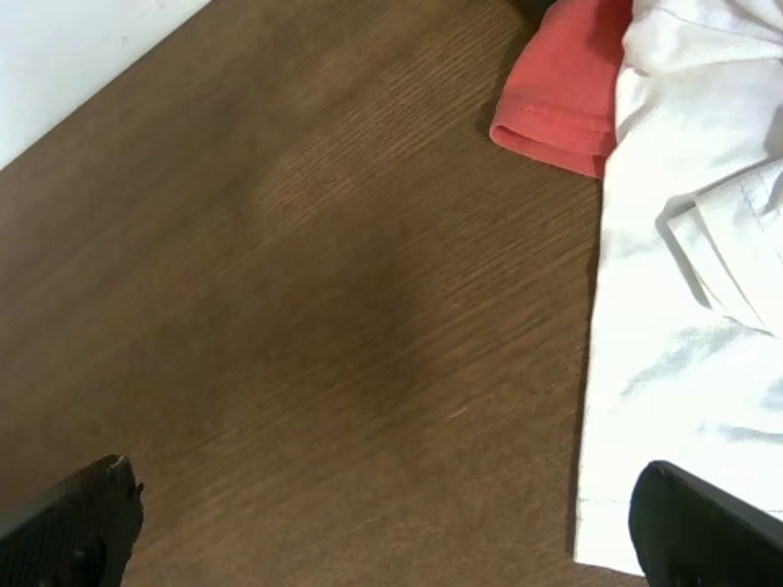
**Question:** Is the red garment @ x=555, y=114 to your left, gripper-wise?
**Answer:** no

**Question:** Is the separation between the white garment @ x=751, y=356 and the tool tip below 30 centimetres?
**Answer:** yes

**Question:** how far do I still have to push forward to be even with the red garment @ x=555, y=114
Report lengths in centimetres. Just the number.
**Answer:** 14.2

